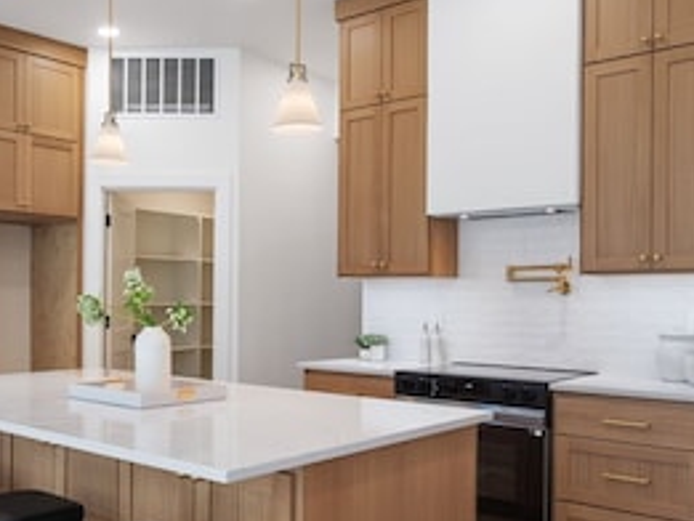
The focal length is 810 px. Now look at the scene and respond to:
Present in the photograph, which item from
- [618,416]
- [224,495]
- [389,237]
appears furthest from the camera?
[389,237]

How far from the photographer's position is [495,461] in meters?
3.80

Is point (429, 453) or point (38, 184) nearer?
point (429, 453)

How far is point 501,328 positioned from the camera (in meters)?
4.50

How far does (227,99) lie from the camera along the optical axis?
557 cm

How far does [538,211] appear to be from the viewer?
14.0 ft

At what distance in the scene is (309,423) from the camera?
7.50ft

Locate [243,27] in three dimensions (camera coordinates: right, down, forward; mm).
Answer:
(-695, -1495, 5291)

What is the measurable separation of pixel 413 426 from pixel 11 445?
58.8 inches

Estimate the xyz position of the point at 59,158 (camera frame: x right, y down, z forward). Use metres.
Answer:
(-1.99, -0.71, 5.40)

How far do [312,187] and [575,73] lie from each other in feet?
8.39

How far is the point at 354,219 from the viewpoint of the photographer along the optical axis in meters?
4.72

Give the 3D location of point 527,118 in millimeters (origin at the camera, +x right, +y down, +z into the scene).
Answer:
(830, -672, 4156)

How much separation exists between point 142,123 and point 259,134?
821mm

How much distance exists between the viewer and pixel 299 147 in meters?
6.14

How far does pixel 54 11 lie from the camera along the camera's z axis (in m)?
4.88

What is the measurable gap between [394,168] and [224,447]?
292cm

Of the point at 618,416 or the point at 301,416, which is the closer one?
the point at 301,416

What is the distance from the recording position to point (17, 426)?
2.10 m

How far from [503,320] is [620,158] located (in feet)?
3.38

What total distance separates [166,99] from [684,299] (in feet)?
11.3

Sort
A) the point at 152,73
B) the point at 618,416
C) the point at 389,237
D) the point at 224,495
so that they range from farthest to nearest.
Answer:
the point at 152,73, the point at 389,237, the point at 618,416, the point at 224,495

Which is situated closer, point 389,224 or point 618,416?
point 618,416
